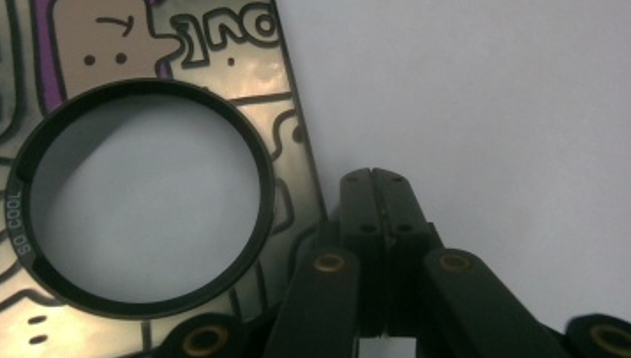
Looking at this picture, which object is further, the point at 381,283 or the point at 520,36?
the point at 520,36

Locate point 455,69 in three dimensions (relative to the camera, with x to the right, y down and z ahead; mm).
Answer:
(55, -43, 146)

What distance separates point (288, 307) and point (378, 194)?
0.128 feet

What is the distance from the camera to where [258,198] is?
100 millimetres

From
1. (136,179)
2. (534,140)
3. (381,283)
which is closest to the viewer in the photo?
(381,283)

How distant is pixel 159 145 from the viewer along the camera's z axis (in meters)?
0.097

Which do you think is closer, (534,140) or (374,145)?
(374,145)

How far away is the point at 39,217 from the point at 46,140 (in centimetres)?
1.8

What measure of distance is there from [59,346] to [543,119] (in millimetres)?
175

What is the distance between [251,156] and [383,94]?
0.157 feet

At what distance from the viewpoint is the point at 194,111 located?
0.100 metres

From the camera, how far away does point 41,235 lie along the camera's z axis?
0.291ft

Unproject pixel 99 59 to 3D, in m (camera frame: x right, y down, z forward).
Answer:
(-0.052, -0.029, 0.095)

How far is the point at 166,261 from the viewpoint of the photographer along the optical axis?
9.4 centimetres

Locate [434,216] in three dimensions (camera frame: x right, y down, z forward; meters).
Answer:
(0.039, 0.012, 0.123)

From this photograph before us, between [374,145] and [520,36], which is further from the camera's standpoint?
[520,36]

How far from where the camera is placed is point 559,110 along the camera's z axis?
6.10 inches

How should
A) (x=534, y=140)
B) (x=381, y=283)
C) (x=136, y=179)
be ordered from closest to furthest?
(x=381, y=283), (x=136, y=179), (x=534, y=140)

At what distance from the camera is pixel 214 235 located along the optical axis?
96mm

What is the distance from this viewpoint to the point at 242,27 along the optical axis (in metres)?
0.109

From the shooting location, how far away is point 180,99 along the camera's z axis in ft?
0.327

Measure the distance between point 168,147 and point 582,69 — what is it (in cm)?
17.2
